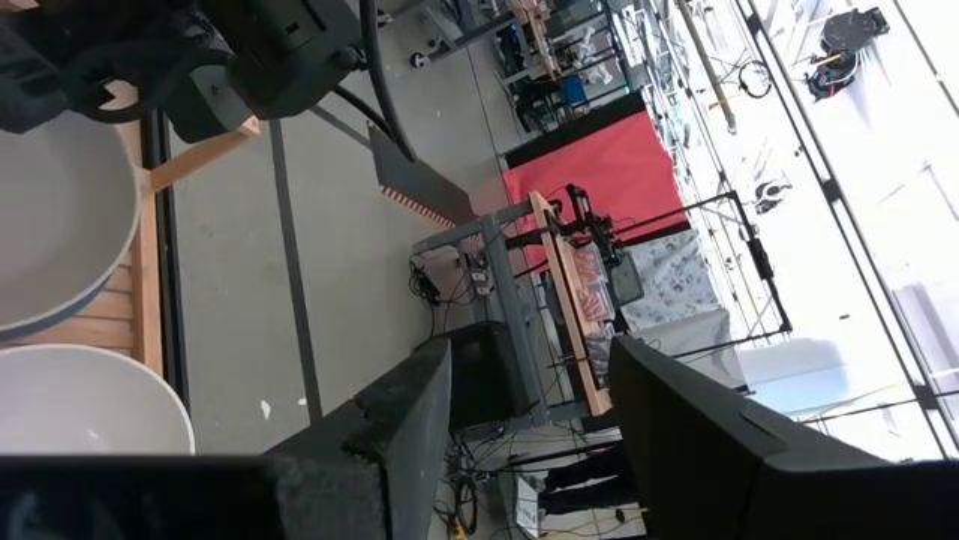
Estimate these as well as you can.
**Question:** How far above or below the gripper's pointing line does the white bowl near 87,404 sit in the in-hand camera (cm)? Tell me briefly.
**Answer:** 13.3 cm down in the tool frame.

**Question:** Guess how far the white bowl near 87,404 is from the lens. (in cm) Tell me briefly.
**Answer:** Roughly 31.1 cm from the viewpoint.

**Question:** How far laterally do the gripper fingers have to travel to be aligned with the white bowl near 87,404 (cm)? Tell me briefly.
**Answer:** Maybe 26.7 cm to the left.

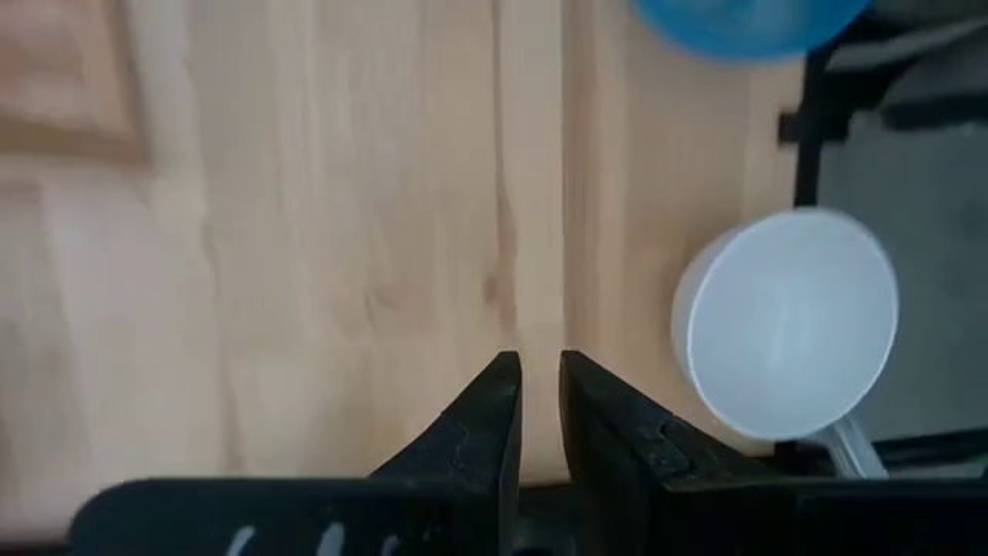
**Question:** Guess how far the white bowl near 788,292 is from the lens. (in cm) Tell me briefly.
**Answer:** Roughly 37.5 cm from the viewpoint.

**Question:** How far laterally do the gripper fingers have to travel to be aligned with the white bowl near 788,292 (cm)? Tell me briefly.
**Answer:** Maybe 20.8 cm to the right.

